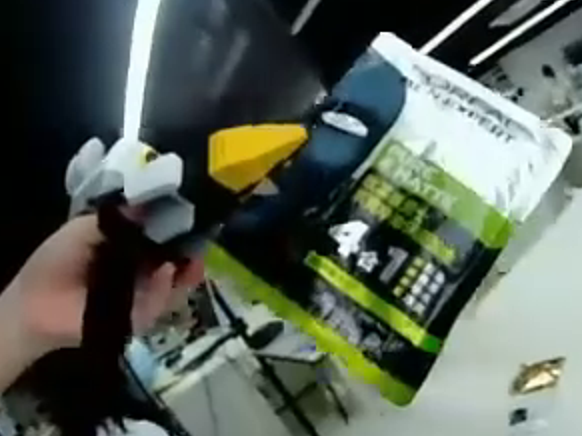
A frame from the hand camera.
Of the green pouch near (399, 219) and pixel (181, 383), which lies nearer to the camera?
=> The green pouch near (399, 219).
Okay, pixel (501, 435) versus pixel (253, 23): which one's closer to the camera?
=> Pixel (501, 435).
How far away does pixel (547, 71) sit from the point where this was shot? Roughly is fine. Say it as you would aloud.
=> Four hundred seventy-two centimetres.
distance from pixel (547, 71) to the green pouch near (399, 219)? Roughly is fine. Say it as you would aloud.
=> Six hundred five centimetres.
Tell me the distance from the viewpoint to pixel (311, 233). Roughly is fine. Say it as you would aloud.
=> Eighteen centimetres.
